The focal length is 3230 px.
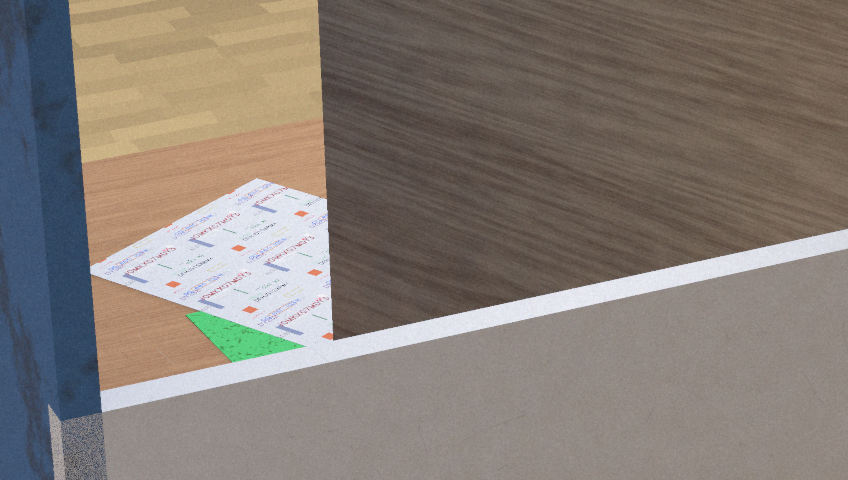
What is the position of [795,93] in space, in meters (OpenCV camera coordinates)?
(0.212, -0.083, 1.840)

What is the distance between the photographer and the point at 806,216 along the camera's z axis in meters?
1.866

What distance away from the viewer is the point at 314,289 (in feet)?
8.087

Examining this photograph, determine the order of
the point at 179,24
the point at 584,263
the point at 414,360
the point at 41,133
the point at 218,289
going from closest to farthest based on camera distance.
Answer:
1. the point at 41,133
2. the point at 414,360
3. the point at 584,263
4. the point at 218,289
5. the point at 179,24

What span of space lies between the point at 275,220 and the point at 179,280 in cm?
12.6

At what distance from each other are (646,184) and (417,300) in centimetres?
24.3

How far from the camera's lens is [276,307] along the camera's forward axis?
2.439 metres

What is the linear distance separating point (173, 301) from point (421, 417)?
0.911 meters

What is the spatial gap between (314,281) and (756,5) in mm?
714

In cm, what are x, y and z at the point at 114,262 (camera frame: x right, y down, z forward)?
(-24.1, 1.8, 251.8)

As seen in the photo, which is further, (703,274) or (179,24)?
(179,24)

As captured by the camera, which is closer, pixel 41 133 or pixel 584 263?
pixel 41 133

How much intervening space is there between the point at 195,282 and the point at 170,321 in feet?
0.214

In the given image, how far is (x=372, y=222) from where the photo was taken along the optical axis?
2139 mm

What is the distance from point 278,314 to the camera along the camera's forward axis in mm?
2428

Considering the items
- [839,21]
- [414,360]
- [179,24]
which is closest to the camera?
[414,360]

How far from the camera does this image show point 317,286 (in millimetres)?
2469

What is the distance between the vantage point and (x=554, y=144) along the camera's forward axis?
1993 millimetres

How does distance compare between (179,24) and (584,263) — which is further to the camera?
(179,24)

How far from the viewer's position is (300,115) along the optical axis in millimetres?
4642

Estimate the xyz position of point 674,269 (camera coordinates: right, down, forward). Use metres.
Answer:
(0.125, 0.015, 1.610)

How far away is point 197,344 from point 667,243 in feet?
1.784

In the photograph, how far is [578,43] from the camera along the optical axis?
1949 mm
